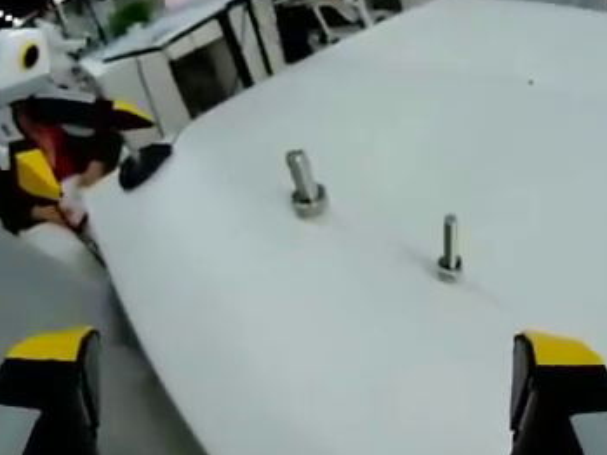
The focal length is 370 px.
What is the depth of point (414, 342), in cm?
22.4
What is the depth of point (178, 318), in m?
0.301
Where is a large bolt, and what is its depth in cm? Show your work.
Position in the image: (308, 197)
Edges: (302, 152), (311, 216)
Size in pixels = √((311 − 302)² + (216 − 152)²) = 65 px
True size ≈ 6.4 cm
Distance = focal length × true size ÷ size in pixels = 370 × 6.4 ÷ 65 = 36.4 cm
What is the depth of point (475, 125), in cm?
40.7
